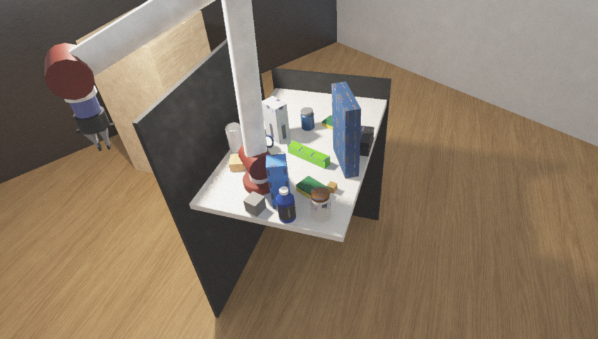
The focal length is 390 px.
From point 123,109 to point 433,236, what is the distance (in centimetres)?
222.8

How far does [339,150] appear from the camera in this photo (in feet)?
5.039

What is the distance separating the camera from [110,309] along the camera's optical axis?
2.176 m

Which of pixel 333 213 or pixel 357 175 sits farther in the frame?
pixel 357 175

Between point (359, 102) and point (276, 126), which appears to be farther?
point (359, 102)

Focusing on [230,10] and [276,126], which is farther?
[276,126]

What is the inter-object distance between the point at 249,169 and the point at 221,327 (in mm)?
1082

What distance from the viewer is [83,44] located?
0.976 meters

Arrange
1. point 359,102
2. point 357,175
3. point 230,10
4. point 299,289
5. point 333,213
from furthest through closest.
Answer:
point 299,289 → point 359,102 → point 357,175 → point 333,213 → point 230,10

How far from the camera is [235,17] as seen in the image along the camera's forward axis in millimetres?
1084

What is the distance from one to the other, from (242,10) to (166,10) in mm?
205

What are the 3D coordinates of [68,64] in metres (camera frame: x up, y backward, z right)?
(0.256, -0.944, -0.564)

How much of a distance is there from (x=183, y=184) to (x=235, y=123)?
1.097ft

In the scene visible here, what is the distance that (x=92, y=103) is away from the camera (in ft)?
3.451

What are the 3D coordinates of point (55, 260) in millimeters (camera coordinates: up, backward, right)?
(-579, -2472, -1558)

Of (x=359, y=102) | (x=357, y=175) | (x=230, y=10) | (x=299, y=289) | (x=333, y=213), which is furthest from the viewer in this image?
(x=299, y=289)

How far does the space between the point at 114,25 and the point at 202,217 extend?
974 mm

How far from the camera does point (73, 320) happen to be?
214.3 cm

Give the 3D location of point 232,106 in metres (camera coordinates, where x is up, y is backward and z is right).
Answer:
(0.300, -1.856, -0.320)

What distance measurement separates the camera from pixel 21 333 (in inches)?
82.89

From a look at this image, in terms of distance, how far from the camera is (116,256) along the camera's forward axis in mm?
2457

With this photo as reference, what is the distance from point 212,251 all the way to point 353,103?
1039 millimetres

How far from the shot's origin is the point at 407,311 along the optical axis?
203.9cm
